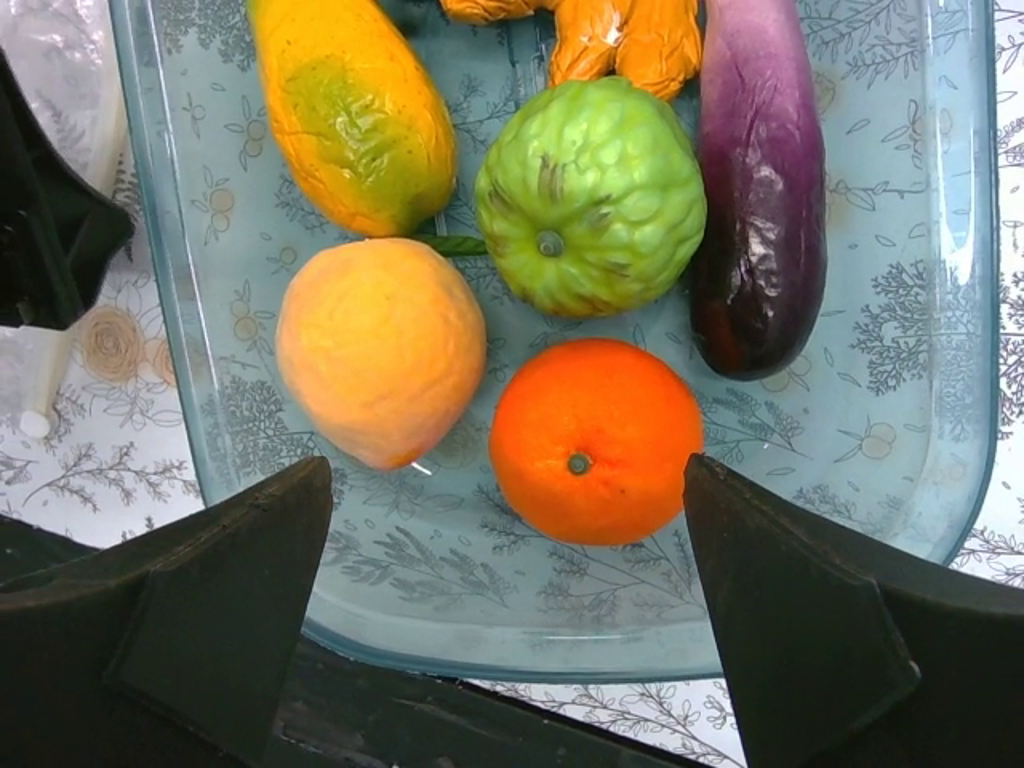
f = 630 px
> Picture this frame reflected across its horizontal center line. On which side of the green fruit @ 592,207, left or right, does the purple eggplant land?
Right.
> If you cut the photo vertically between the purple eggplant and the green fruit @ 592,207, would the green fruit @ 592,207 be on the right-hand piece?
No.
